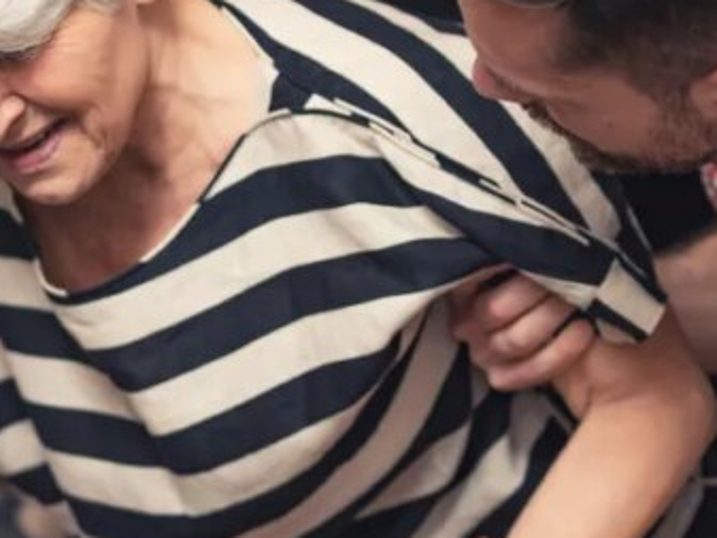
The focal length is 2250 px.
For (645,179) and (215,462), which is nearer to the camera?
(215,462)

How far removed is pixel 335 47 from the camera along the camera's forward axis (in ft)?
5.36

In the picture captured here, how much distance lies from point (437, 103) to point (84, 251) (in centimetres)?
31

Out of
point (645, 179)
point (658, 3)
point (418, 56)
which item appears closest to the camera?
point (658, 3)

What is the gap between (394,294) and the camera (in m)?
1.61

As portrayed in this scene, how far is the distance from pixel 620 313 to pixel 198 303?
31 cm

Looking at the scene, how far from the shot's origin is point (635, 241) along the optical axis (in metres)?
1.69

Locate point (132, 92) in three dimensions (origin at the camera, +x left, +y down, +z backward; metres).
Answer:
(0.16, -0.12, -1.58)

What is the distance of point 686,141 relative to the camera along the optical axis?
151 centimetres

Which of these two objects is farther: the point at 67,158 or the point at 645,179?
the point at 645,179

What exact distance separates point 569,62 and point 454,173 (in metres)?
0.17

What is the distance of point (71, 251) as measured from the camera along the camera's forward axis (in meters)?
1.74

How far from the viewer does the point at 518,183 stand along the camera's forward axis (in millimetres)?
1611

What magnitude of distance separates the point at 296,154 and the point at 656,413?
333mm

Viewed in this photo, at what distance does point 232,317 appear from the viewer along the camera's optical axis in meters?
1.65

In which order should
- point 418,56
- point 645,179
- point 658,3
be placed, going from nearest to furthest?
point 658,3 < point 418,56 < point 645,179

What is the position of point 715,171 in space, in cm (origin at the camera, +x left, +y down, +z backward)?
(-29, -8, -183)

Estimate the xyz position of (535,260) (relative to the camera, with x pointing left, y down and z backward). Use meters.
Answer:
(-0.12, -0.01, -1.59)

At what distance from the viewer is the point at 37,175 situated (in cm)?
157

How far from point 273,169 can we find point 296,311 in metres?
0.11

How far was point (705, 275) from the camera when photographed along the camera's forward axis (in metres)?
1.93

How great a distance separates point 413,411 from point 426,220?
178 mm

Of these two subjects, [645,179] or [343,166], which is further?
[645,179]
